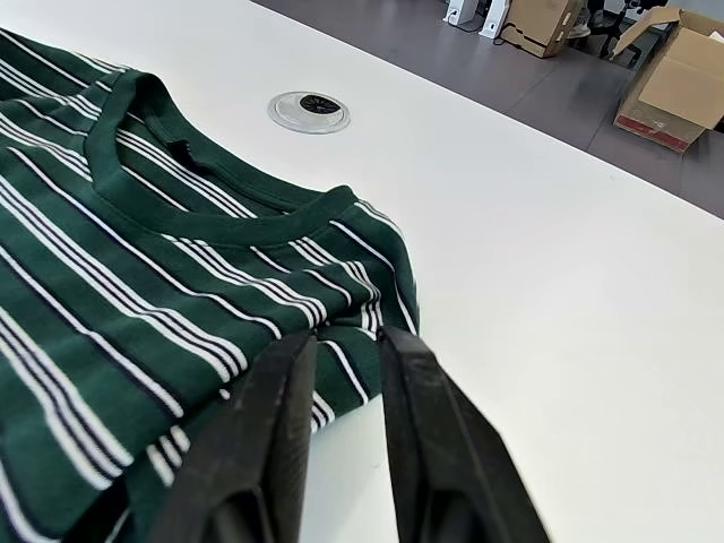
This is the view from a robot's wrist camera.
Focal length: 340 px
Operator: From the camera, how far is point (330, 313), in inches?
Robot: It's roughly 6.7 inches from the lens.
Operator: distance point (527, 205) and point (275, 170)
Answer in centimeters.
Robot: About 19.8 centimeters, straight-line.
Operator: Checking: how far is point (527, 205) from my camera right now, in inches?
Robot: The depth is 10.7 inches.
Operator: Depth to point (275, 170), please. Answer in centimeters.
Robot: 25.5 centimeters from the camera.
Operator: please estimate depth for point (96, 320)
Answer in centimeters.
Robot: Its depth is about 15.5 centimeters.
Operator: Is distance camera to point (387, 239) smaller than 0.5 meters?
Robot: yes
